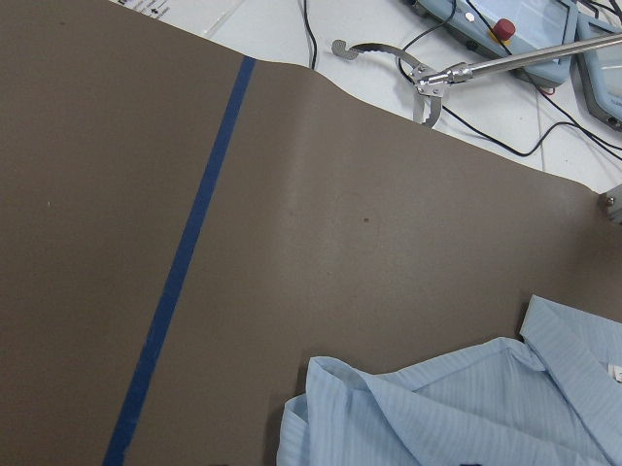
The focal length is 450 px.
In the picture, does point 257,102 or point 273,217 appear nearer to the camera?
point 273,217

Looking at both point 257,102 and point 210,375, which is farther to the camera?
point 257,102

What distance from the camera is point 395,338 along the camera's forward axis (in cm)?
31.3

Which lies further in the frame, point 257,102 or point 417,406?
point 257,102

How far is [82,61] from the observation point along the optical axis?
32.0 cm

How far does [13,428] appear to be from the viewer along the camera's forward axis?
0.222m

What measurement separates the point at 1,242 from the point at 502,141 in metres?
0.570

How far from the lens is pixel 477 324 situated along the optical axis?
34.1cm

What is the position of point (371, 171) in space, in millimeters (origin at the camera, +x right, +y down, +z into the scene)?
(49, -53, 368)

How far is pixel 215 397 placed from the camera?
0.848ft

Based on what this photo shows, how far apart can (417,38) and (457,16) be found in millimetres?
65

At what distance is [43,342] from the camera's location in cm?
24.2

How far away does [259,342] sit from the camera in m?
0.281

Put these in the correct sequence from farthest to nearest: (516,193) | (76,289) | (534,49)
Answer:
(534,49)
(516,193)
(76,289)

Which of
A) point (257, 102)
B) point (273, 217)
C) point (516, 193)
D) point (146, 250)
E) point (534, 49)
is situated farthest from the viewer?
point (534, 49)

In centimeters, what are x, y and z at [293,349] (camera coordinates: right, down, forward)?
(-1.2, 7.2, 28.6)

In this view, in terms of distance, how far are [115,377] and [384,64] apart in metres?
0.496

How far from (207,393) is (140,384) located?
1.45 inches

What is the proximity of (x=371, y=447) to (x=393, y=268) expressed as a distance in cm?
12.3

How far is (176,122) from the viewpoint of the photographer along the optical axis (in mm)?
325

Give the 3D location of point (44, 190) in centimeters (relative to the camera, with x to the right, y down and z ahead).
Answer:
(-16.3, -2.7, 27.4)

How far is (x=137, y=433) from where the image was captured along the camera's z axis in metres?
0.239
